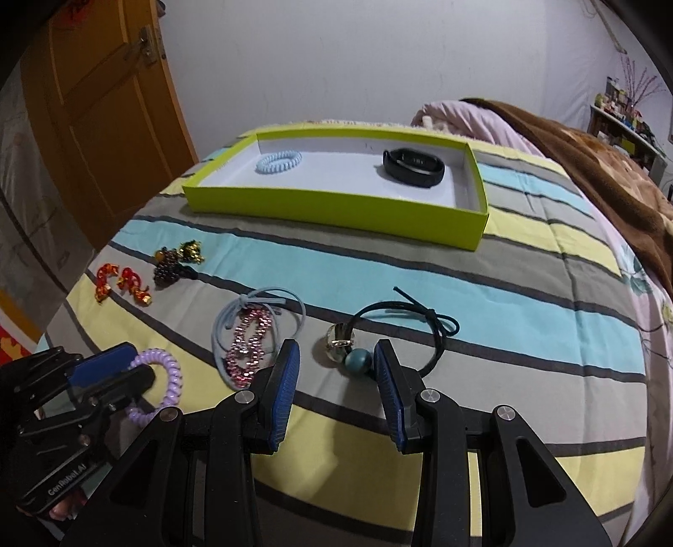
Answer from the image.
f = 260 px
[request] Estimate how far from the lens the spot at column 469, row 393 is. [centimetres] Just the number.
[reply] 11.0
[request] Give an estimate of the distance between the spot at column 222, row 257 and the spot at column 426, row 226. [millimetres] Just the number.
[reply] 156
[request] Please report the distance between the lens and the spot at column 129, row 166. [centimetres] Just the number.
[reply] 80.7
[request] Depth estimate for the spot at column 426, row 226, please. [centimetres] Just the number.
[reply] 16.9
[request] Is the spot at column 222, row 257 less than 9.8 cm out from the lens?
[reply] no
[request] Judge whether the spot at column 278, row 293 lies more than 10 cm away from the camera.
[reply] yes
